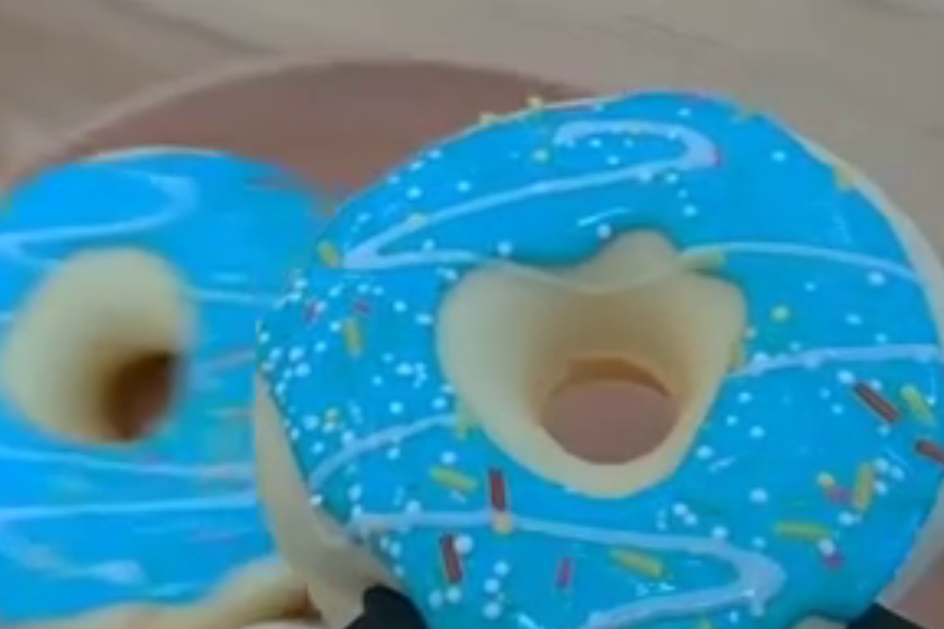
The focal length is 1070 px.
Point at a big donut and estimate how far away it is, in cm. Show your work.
Position in the image: (637, 237)
Edge pixels: (323, 245), (862, 612)
Apparent span = √((862 − 323)² + (612 − 245)²) = 652 px
Real span ≈ 6.6 cm
Distance from the camera = focal length × real span ÷ apparent span = 1070 × 6.6 ÷ 652 = 10.8 cm
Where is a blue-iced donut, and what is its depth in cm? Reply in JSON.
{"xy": [83, 515], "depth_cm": 15.2}
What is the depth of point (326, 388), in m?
0.108
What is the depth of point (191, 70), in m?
0.212
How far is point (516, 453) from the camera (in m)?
0.103
